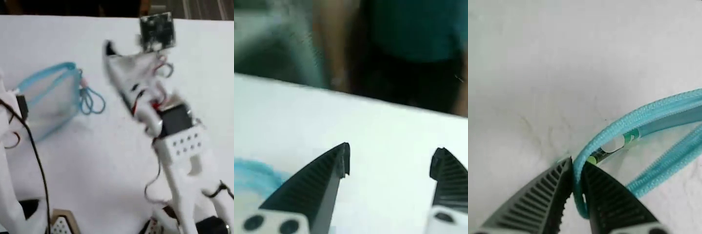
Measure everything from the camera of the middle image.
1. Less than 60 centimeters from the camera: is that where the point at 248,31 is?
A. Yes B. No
B.
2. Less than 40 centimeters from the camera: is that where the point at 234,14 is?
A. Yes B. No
B.
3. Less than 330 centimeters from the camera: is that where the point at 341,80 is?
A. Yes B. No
A.
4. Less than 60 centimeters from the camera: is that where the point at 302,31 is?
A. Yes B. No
B.
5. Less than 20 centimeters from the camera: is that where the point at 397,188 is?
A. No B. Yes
A.
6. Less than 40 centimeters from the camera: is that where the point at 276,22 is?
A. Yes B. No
B.
